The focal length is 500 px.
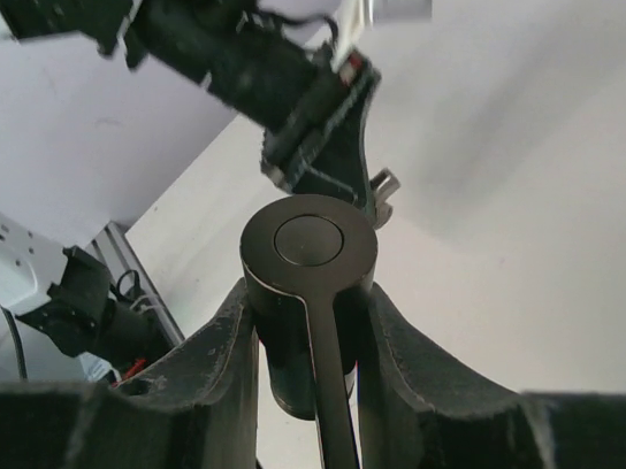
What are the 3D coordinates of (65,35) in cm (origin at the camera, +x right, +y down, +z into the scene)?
(-14.3, -11.5, 28.5)

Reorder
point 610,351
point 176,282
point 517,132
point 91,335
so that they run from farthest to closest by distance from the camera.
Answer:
point 176,282, point 91,335, point 517,132, point 610,351

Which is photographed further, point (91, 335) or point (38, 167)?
point (38, 167)

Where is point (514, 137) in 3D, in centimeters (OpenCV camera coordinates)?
(18.8, -9.1, 45.9)

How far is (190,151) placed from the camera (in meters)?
0.848

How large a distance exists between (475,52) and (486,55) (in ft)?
0.057

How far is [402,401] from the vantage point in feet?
0.210

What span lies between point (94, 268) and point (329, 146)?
32.0 cm

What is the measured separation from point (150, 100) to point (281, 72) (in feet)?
1.768

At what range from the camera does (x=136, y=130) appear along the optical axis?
791mm

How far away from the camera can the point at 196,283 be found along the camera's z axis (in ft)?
1.989

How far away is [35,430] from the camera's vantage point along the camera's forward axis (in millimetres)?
33

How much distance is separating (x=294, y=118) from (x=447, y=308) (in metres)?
0.198

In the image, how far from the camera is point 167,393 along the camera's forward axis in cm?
7.1

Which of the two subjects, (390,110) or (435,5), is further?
(435,5)

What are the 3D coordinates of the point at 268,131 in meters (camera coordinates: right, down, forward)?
(-0.030, -0.069, 0.335)

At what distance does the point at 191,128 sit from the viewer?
833mm

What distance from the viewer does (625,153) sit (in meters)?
0.388

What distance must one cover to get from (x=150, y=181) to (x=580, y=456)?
2.828 feet

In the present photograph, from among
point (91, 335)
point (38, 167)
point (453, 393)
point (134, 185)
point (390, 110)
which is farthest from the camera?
point (134, 185)

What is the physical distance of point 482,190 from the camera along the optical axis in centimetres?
44.6
